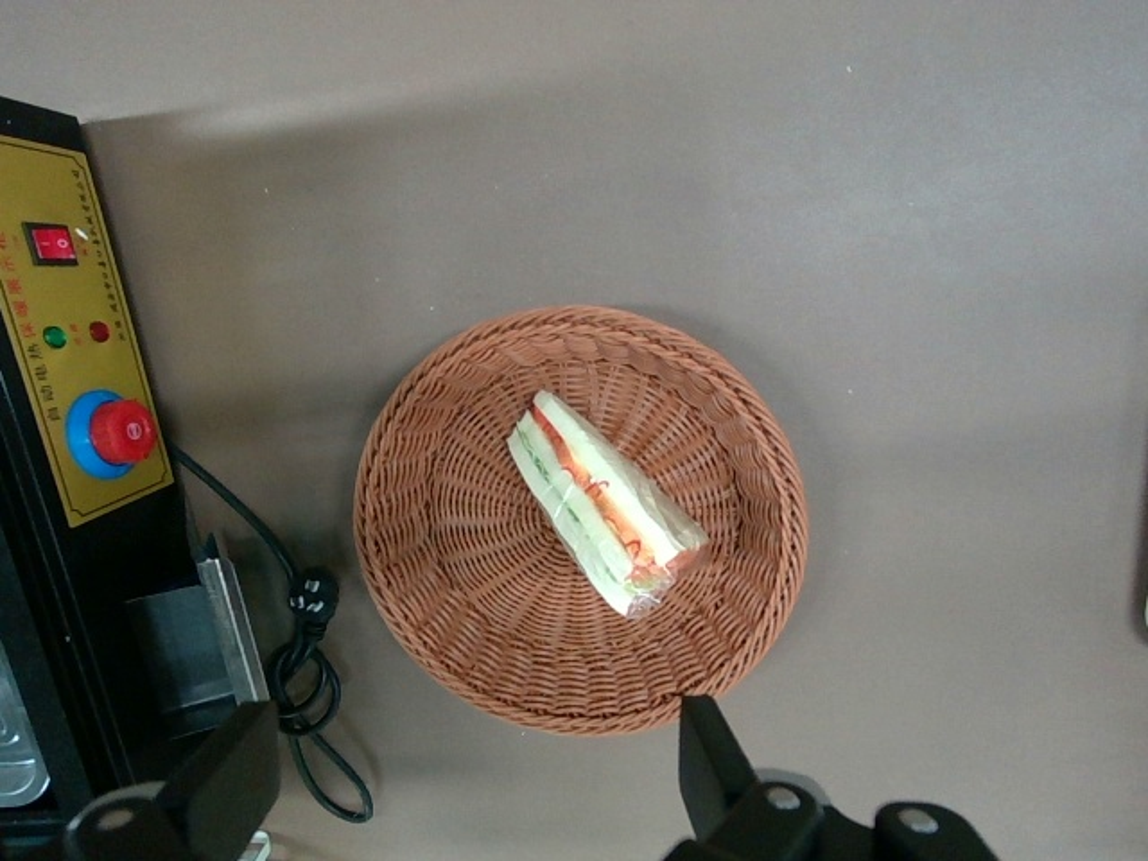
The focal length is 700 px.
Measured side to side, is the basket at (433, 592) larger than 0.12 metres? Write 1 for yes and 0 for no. 1
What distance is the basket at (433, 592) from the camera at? About 48.5 centimetres
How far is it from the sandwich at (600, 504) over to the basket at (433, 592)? About 14.4 centimetres
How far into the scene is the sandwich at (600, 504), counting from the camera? About 42.8 centimetres
